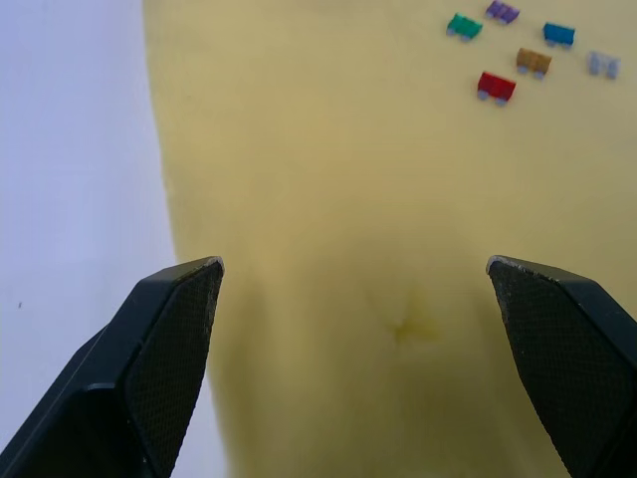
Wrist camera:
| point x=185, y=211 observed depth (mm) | 148 |
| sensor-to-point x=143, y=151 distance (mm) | 170 |
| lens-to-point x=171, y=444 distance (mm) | 70 |
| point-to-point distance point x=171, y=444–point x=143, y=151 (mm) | 135 |
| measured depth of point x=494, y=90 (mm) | 207 |
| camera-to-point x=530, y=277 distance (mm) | 84 |
